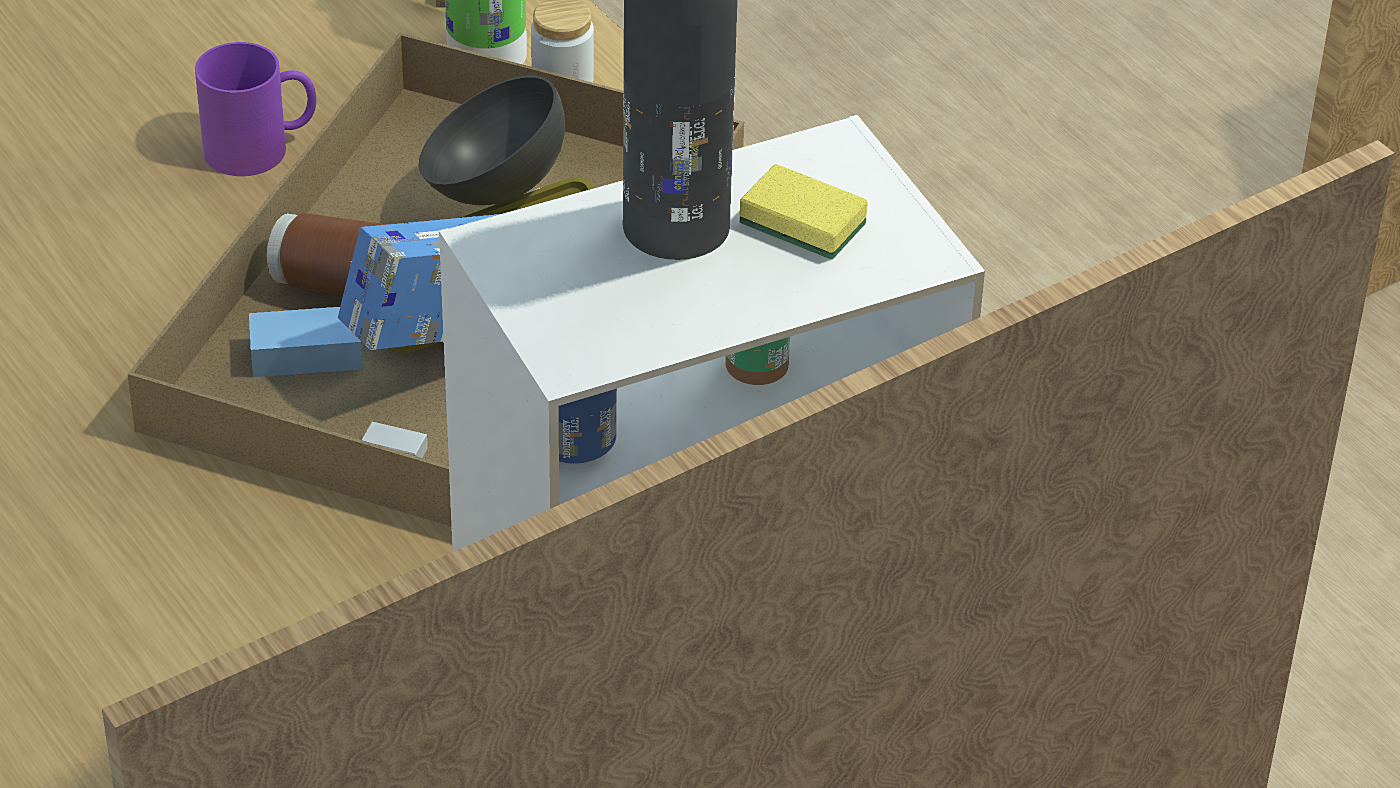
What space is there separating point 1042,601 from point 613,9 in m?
2.378

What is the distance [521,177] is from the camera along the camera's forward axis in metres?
3.370

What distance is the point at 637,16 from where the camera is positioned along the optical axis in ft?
8.428

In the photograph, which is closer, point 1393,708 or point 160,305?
point 160,305

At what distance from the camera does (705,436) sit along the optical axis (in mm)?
2790

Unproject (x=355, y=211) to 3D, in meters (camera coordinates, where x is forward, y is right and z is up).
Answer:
(3.504, -0.360, 0.191)

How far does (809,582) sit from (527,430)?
0.262 metres

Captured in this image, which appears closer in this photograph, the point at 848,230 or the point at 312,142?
the point at 848,230

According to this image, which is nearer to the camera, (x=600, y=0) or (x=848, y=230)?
(x=848, y=230)

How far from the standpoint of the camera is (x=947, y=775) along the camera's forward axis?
286.6cm

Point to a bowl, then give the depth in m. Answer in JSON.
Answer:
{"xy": [496, 142], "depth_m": 3.492}

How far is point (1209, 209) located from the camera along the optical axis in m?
4.685

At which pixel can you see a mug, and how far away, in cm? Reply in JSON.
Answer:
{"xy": [245, 108], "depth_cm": 349.0}

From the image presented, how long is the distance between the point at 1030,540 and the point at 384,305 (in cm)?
75.9

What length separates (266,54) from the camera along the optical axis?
3.533 m

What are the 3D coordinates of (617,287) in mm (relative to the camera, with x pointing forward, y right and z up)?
(2686, -66, 85)

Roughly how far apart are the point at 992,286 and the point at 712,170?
1929 mm

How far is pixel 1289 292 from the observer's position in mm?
2732

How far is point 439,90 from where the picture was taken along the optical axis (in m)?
3.644
